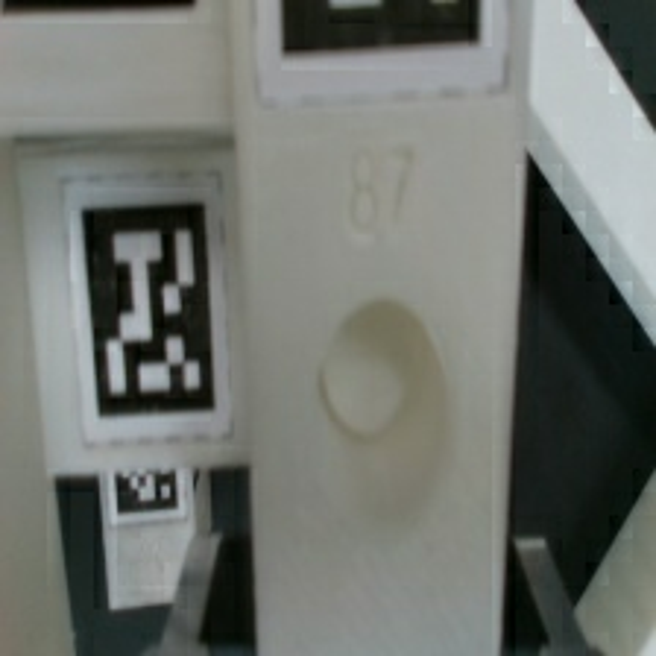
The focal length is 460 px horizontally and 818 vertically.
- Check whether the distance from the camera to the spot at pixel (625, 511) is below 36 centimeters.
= Yes
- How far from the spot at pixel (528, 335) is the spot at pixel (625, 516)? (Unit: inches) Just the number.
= 2.5
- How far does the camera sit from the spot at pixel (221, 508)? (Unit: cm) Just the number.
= 19.1
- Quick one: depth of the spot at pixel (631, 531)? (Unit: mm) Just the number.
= 191
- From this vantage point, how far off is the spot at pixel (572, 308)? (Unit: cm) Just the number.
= 18.2
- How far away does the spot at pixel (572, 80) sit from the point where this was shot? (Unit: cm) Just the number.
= 14.1
